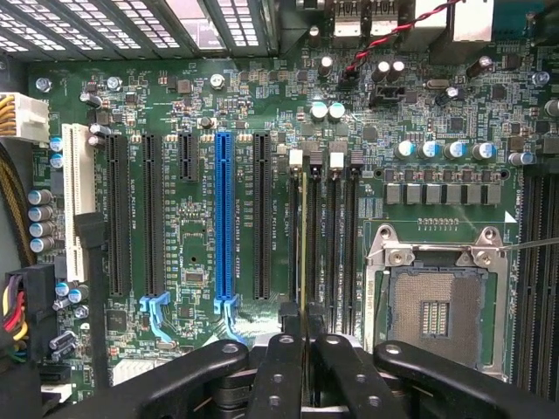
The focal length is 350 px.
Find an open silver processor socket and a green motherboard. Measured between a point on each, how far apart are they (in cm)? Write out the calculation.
Open silver processor socket: at (435, 310), depth: about 18.9 cm
Green motherboard: at (188, 222), depth: about 19.5 cm
Gap across the image: about 14.6 cm
Depth gap = 19.5 - 18.9 = 0.6 cm
Straight-line distance = sqrt(gap across the image^2 + depth gap^2) = sqrt(14.6^2 + 0.6^2) = 14.6 cm
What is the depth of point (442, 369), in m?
0.091
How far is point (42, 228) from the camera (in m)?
0.194
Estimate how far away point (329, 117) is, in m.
0.184
